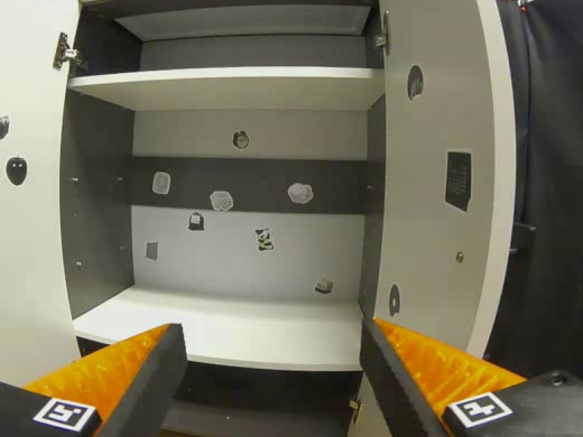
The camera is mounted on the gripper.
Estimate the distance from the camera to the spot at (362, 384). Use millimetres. approximately 430 millimeters
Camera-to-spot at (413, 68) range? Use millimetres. approximately 270 millimeters
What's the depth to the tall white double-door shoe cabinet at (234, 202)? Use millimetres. approximately 642 millimeters
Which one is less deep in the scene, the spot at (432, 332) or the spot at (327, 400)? the spot at (432, 332)
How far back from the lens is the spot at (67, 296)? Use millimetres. approximately 427 millimeters
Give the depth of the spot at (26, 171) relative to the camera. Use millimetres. approximately 314 millimeters
